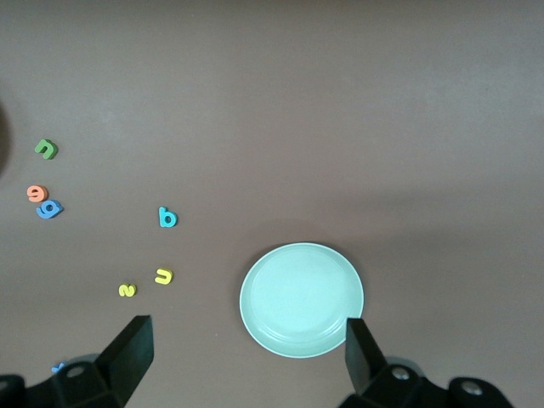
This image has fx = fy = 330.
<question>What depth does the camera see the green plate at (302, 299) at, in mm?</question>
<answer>547 mm.</answer>
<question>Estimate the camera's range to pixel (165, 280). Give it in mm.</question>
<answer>533 mm.</answer>
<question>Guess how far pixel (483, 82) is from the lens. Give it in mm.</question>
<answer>494 mm.</answer>
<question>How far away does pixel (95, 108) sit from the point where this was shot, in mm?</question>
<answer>486 mm.</answer>
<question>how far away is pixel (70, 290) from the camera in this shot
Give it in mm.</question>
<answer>537 mm.</answer>
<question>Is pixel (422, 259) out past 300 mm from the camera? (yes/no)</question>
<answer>Yes.</answer>
